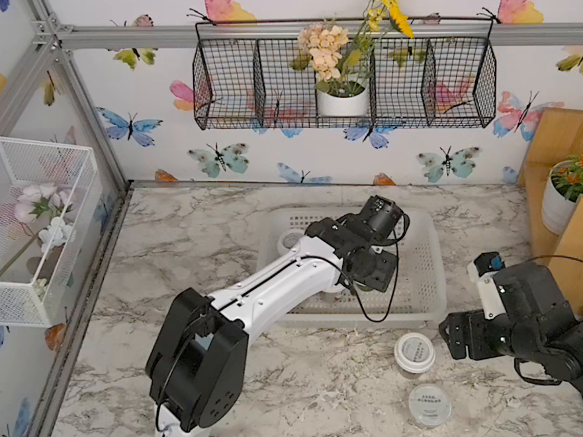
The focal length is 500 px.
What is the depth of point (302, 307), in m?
1.009
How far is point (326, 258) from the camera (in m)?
0.623
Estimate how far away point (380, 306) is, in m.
1.017
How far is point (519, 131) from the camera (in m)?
1.139
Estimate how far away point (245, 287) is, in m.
0.557
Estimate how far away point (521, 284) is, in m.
0.600
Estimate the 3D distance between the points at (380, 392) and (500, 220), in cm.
51.3
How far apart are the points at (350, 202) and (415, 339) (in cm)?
42.7
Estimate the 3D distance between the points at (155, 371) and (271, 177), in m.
0.771
